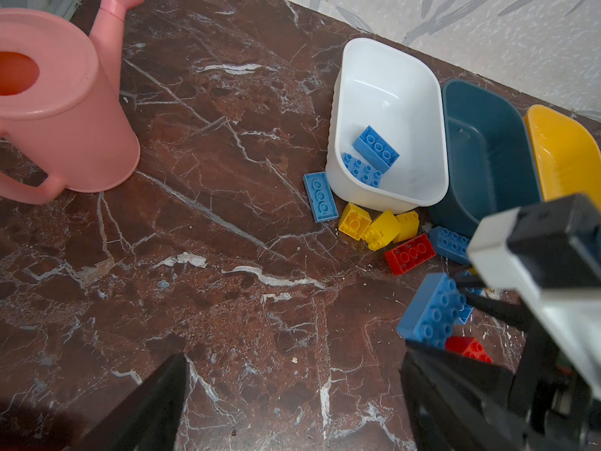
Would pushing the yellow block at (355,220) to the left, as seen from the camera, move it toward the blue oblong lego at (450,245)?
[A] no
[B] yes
A
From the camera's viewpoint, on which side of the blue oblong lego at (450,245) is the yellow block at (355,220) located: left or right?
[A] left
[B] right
A
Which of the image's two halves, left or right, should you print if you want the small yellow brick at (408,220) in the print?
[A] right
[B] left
A
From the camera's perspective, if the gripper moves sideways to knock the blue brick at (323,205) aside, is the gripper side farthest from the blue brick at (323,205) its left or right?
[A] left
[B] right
A
